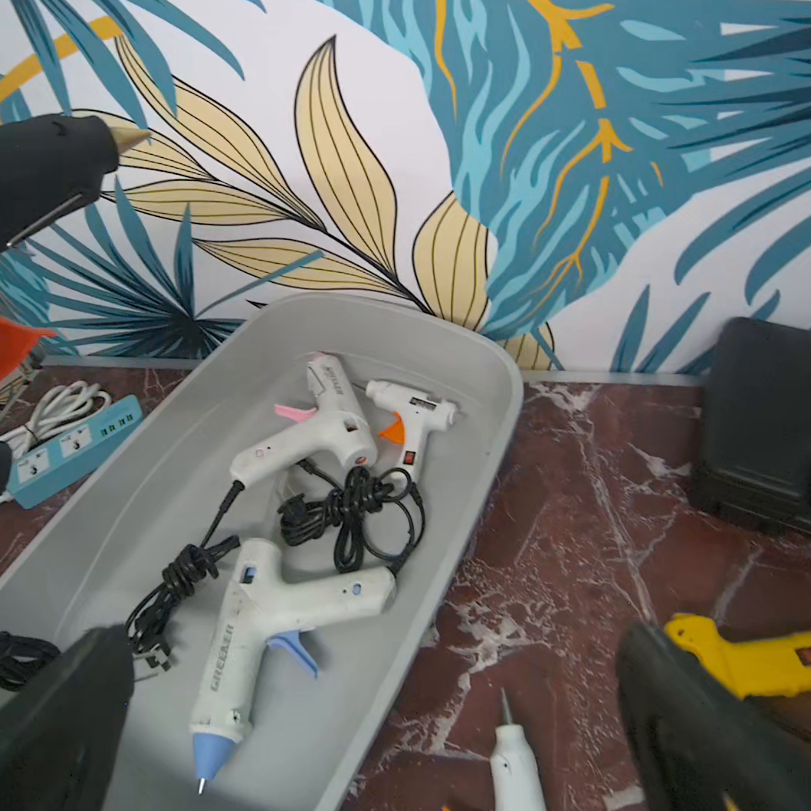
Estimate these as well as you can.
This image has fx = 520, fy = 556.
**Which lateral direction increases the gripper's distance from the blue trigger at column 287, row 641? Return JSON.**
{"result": "right"}

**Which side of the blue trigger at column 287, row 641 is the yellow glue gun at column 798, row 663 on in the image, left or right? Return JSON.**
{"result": "right"}

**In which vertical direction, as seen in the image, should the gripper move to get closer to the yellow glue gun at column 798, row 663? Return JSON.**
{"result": "down"}

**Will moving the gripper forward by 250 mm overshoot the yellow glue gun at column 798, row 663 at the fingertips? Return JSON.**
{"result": true}

